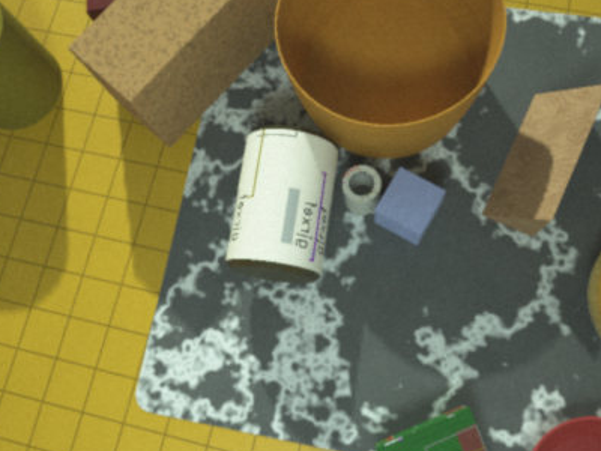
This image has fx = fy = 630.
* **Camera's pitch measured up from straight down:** 15 degrees
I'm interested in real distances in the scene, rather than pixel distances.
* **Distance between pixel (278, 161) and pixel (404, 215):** 4.1 in
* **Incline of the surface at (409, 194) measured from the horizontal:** 0 degrees
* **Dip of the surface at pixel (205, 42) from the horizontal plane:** 90 degrees
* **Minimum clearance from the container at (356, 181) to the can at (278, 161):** 0.3 in
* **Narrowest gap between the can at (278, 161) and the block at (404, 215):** 1.4 in
